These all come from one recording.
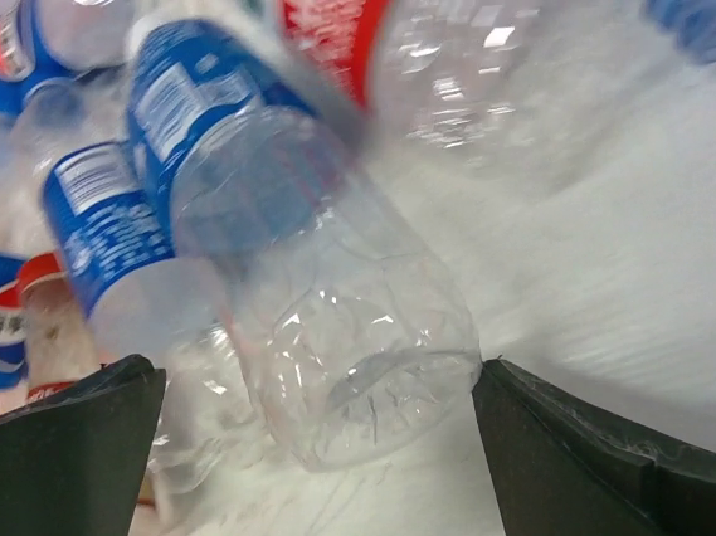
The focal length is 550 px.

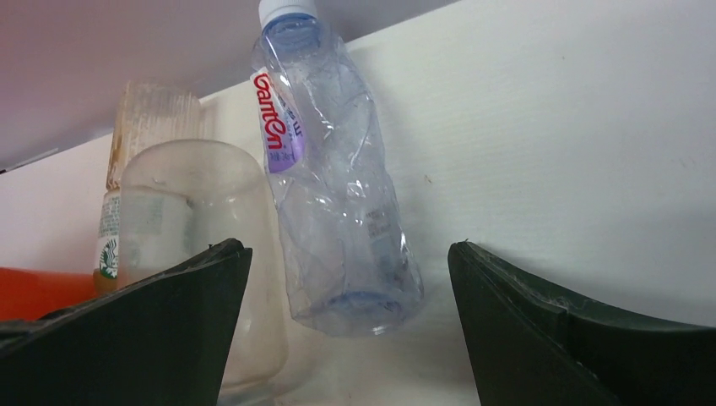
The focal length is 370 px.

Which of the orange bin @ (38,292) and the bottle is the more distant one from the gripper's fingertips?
orange bin
